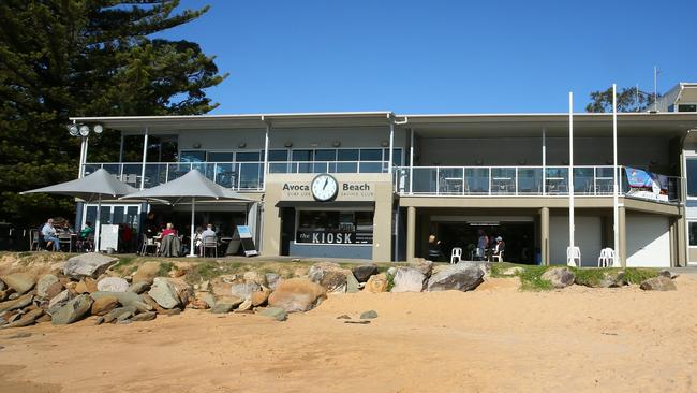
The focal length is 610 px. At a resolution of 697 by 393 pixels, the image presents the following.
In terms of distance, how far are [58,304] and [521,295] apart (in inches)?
462

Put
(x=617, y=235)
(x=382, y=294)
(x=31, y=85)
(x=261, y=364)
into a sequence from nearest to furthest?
(x=261, y=364)
(x=382, y=294)
(x=617, y=235)
(x=31, y=85)

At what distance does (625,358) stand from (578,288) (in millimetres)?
6096

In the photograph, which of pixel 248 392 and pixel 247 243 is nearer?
pixel 248 392

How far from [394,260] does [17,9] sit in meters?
21.4

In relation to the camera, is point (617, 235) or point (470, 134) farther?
point (470, 134)

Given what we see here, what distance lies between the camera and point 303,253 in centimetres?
2162

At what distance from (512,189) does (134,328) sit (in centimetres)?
1290

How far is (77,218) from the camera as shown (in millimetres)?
23500

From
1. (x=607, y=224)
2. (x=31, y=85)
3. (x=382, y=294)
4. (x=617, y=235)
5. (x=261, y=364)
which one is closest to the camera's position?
(x=261, y=364)

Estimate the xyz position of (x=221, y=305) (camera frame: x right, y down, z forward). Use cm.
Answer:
(-315, 270, 1512)

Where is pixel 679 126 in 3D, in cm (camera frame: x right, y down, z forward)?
(1136, -241, 2094)

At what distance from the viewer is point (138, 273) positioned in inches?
685

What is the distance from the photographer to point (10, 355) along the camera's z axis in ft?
37.1

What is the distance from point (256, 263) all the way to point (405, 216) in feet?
21.6

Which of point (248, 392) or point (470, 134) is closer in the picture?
point (248, 392)

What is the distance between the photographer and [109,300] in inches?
597

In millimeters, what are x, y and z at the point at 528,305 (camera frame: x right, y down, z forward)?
(4104, 2487, 13930)

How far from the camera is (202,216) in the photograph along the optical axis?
2330 cm

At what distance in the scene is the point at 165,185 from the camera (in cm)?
1930

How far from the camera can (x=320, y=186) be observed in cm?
2117

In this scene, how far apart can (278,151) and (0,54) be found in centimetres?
1329

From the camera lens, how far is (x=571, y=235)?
18047mm
